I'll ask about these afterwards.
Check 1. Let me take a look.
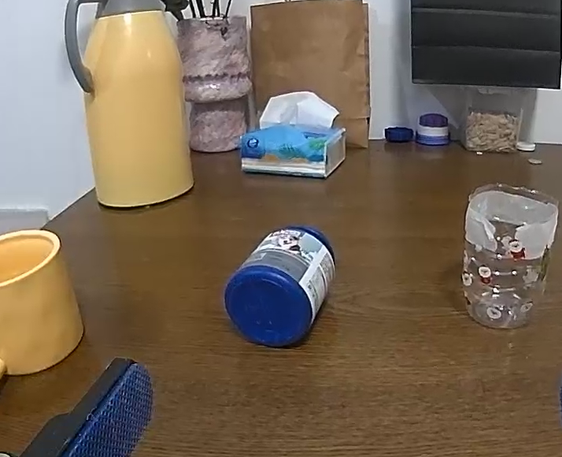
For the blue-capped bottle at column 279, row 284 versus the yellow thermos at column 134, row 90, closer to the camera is the blue-capped bottle.
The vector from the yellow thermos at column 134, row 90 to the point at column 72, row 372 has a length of 36.0 cm.
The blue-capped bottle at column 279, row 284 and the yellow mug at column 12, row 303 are 18.5 cm apart.
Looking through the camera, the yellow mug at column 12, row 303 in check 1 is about 29.2 cm away.
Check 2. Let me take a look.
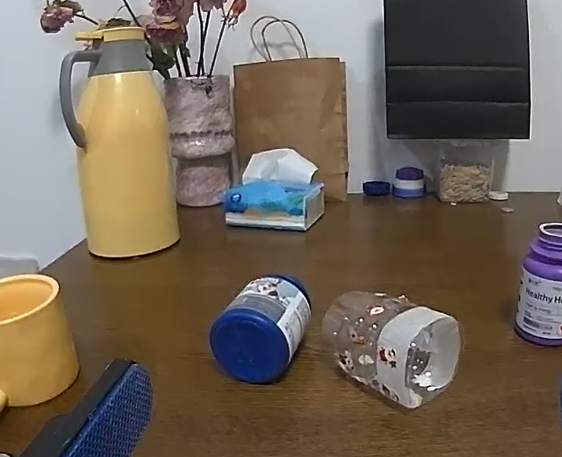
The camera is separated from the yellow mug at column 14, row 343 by 31.3 cm.
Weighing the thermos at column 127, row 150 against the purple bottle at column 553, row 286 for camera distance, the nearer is the purple bottle.
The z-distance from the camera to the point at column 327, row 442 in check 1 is 25.1 cm.
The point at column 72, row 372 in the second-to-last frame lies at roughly 31.7 cm from the camera.
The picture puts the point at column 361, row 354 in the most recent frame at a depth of 32.6 cm.
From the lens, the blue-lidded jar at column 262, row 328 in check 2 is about 33.9 cm away.
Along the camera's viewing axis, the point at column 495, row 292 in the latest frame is 47.6 cm out.
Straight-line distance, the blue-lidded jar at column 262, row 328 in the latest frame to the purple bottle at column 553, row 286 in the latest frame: 23.6 cm.
